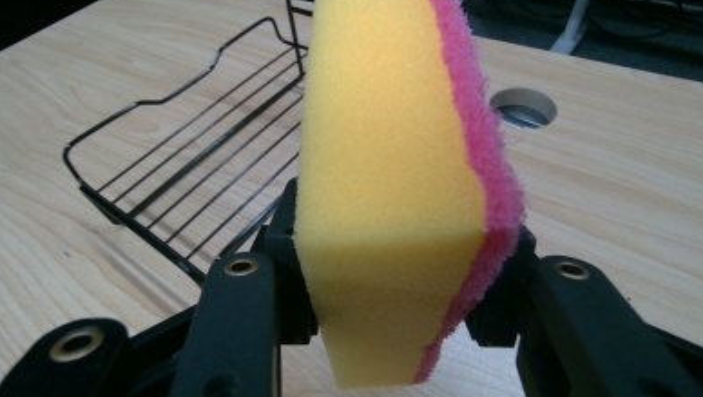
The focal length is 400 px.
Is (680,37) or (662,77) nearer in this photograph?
(662,77)

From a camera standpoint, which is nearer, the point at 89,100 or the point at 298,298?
the point at 298,298

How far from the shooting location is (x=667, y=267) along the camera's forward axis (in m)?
0.214

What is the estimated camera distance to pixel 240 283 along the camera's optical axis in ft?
0.227

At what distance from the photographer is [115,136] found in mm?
332

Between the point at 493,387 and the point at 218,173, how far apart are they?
22.5 cm

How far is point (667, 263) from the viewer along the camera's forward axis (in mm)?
215

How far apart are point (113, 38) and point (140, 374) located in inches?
19.48

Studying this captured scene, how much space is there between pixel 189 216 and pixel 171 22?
304 mm

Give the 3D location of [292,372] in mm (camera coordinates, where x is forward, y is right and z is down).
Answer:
(199, -30, 87)

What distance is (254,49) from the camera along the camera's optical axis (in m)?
0.399

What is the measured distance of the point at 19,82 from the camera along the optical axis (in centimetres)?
40.2

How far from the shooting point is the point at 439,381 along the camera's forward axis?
0.621 ft

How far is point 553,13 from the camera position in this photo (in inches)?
62.91

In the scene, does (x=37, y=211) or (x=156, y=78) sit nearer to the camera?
(x=37, y=211)

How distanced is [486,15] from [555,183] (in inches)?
64.43

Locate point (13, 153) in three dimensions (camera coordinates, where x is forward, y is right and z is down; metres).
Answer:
(0.332, -0.288, -0.039)
